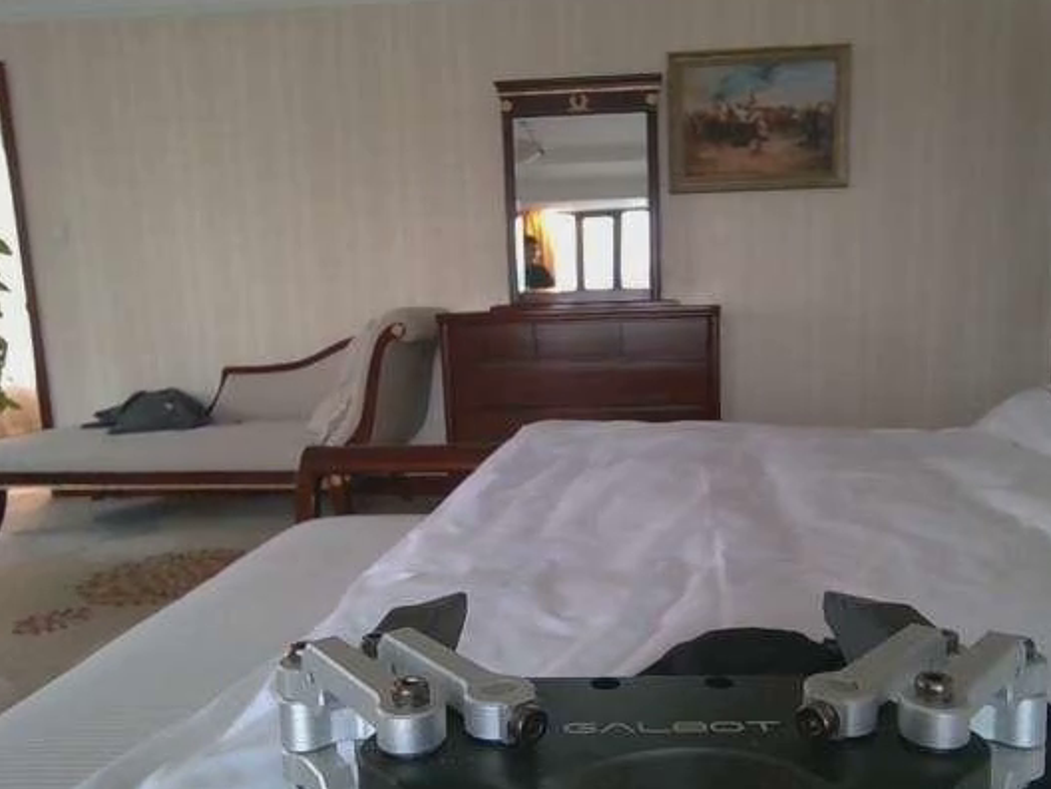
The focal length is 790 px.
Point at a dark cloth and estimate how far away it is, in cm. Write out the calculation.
Pixel: (170, 409)
Edge pixels: (93, 415), (206, 407)
Apparent size = sqrt((206 - 93)**2 + (415 - 407)**2) = 113 px
Actual size ~ 52.5 cm
Depth = focal length * actual size / apparent size = 790 * 52.5 / 113 = 367.0 cm
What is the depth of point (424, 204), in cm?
355.2
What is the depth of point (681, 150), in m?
3.44
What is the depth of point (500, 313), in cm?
314.7
